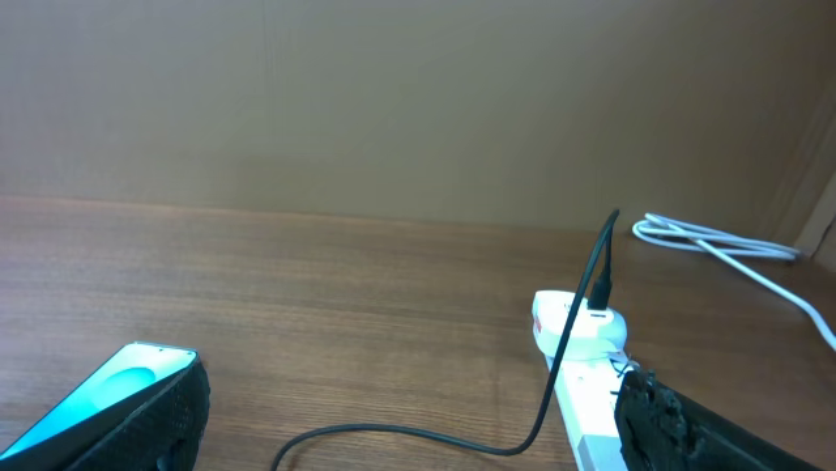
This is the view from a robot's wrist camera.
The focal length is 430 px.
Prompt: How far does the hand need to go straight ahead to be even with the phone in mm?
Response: 185 millimetres

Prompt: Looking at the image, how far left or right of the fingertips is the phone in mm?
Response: 218 millimetres left

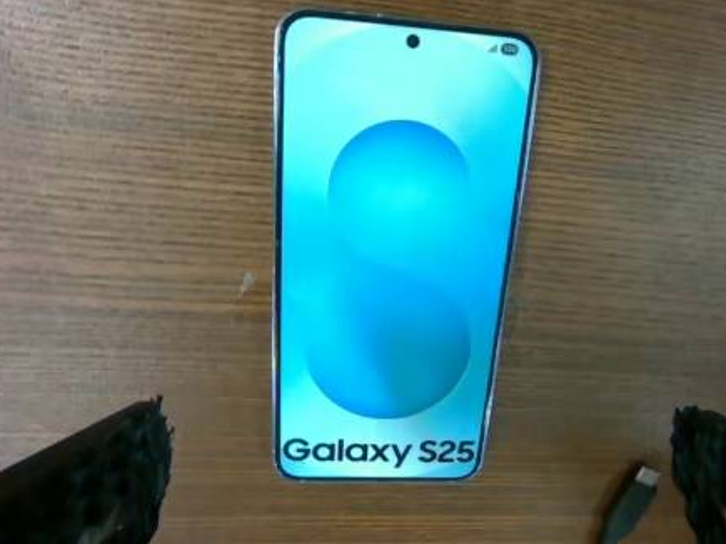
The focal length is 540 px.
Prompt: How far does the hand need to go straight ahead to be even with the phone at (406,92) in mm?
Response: 78 millimetres

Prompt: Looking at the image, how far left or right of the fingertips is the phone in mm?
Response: 6 millimetres left

